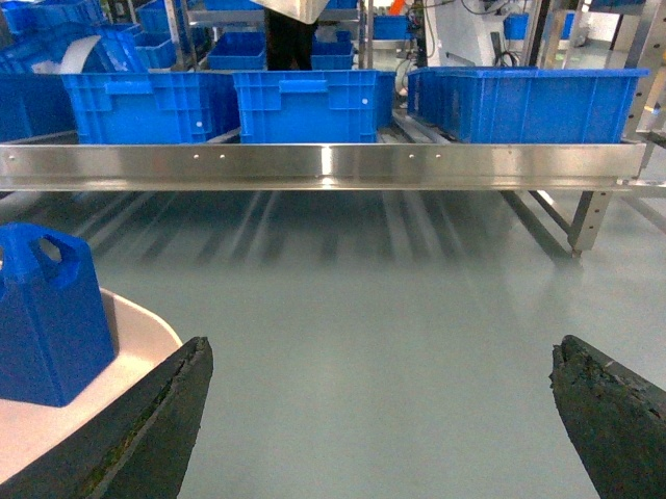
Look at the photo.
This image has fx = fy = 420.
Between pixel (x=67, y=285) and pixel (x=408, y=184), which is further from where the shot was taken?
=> Of pixel (x=408, y=184) and pixel (x=67, y=285), the more remote from the camera is pixel (x=408, y=184).
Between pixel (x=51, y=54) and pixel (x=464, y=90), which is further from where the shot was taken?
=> Of pixel (x=464, y=90) and pixel (x=51, y=54), the more remote from the camera is pixel (x=51, y=54).
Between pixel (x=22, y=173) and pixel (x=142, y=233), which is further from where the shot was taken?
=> Of pixel (x=142, y=233) and pixel (x=22, y=173), the more remote from the camera is pixel (x=142, y=233).
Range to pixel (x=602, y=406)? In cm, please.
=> The z-distance from the camera to pixel (x=602, y=406) is 8.0 centimeters.
